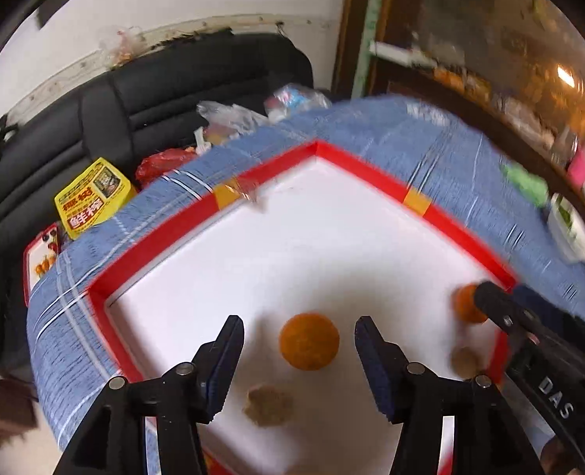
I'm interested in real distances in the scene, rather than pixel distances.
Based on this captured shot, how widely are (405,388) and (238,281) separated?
127mm

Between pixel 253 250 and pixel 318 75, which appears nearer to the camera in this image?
pixel 253 250

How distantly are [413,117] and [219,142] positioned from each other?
584 mm

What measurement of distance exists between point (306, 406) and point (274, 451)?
0.114 feet

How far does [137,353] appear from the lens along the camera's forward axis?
0.122 metres

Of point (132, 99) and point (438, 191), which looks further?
point (132, 99)

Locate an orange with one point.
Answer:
(309, 347)

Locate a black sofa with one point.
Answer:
(137, 100)

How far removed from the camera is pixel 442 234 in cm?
20.4

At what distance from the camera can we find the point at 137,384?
6.3cm

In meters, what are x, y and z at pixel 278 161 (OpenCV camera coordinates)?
(-0.013, -0.073, 0.223)

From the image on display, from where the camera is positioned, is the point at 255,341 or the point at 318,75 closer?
the point at 255,341

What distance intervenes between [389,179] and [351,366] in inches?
6.83

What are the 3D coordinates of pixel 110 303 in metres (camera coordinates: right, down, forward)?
(-0.136, 0.045, 0.137)

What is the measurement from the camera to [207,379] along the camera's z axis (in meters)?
0.067

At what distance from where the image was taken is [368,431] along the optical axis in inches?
4.09

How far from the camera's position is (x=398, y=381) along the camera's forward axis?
64 mm

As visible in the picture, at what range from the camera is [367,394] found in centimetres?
11.9

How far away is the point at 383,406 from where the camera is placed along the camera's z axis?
0.205ft
